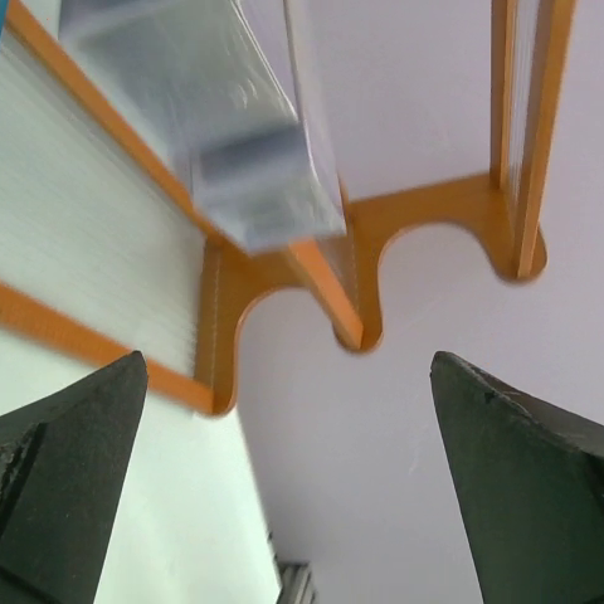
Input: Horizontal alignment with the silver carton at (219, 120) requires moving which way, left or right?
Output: Left
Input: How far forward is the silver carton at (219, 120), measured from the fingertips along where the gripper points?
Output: 1.1 inches
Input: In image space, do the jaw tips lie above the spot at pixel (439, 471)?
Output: Yes
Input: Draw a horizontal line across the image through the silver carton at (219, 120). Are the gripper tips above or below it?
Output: Below
